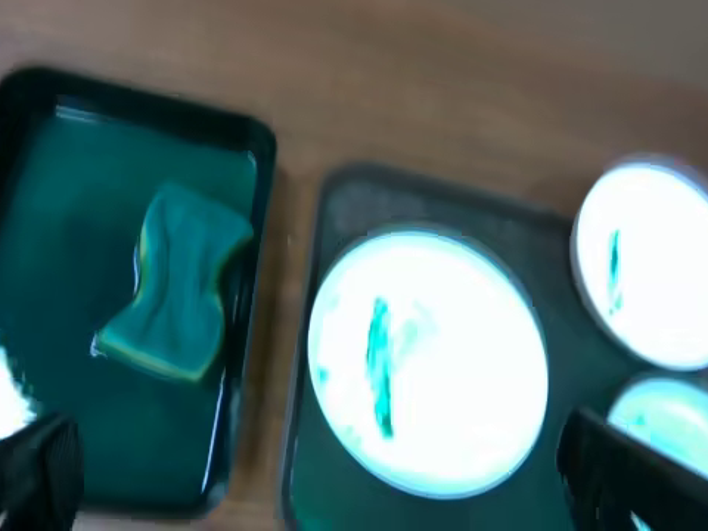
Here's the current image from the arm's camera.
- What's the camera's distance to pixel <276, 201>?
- 0.372 m.
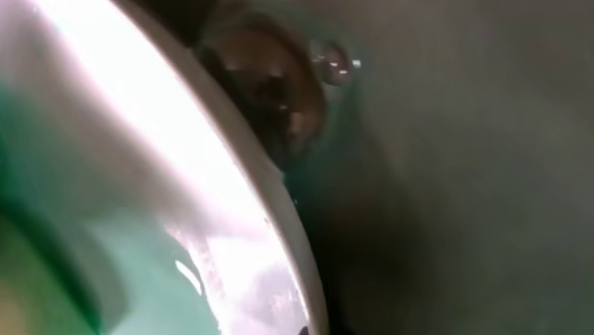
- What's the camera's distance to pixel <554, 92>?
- 0.066 m.
